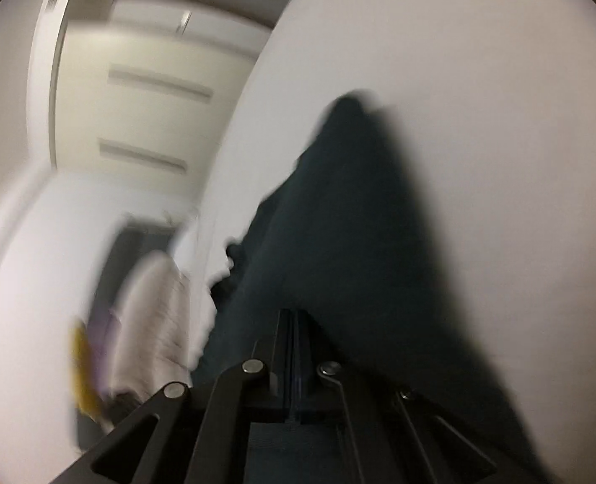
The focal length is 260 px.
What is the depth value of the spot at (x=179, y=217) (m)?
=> The spot at (x=179, y=217) sits about 2.321 metres away.
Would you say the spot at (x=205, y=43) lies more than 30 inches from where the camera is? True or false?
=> true
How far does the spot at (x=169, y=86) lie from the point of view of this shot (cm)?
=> About 177.0 centimetres.
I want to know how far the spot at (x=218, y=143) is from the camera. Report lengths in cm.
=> Its depth is about 228.8 centimetres.
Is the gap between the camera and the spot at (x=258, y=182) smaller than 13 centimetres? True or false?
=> false
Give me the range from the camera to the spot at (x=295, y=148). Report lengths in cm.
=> About 21.2 centimetres from the camera.
